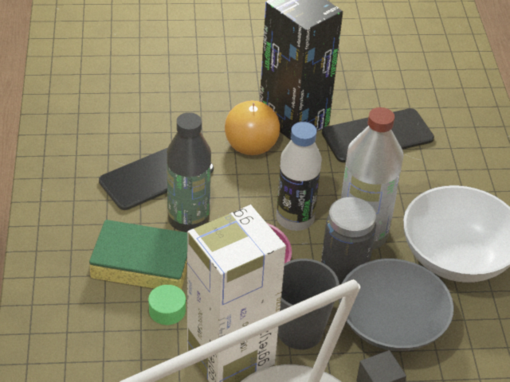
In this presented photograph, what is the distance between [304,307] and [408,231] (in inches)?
14.77

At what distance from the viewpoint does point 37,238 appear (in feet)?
4.70

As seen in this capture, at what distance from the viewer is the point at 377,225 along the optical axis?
4.637 feet

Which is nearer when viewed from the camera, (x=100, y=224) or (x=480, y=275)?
(x=480, y=275)

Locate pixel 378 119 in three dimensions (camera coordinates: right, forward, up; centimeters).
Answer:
(14.4, 132.1, 8.3)

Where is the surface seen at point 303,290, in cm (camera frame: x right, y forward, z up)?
(5.7, 133.7, -11.7)

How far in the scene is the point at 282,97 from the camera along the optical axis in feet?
5.08

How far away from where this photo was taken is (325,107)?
157.5cm

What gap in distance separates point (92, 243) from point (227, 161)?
0.757 ft

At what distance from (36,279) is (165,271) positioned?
0.16m

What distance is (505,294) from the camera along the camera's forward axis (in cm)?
140.1

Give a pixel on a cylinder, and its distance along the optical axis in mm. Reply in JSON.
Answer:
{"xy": [166, 305], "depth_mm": 1336}

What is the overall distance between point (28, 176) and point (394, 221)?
1.597 feet

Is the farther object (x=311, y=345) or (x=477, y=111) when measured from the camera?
(x=477, y=111)

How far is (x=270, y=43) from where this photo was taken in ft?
4.96

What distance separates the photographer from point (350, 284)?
1.12 metres

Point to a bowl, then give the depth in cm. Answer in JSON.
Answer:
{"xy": [398, 305], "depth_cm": 137.7}

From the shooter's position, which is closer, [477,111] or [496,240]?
[496,240]

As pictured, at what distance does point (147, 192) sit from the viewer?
58.56 inches
